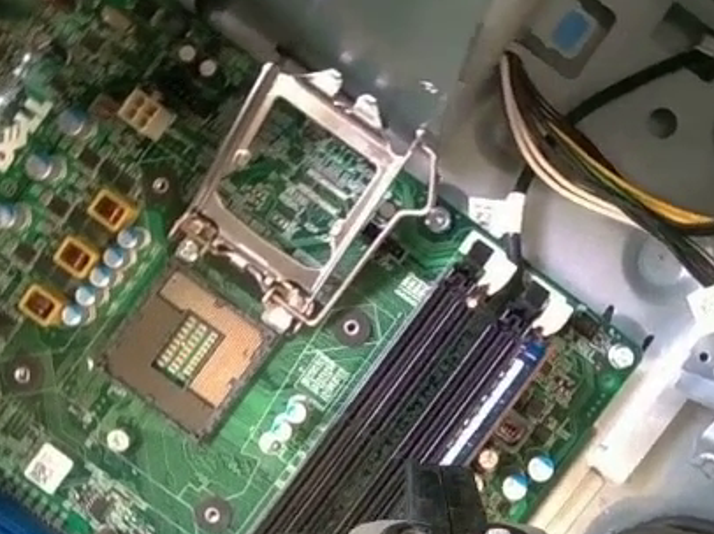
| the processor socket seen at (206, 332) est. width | 0.04 m |
